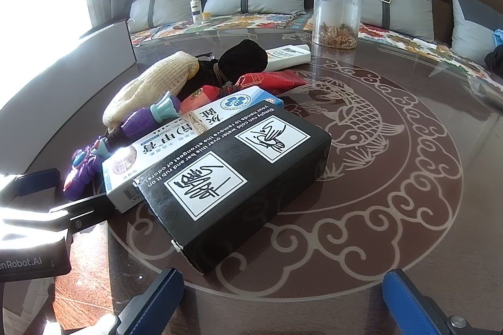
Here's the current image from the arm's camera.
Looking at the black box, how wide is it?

6.2 cm

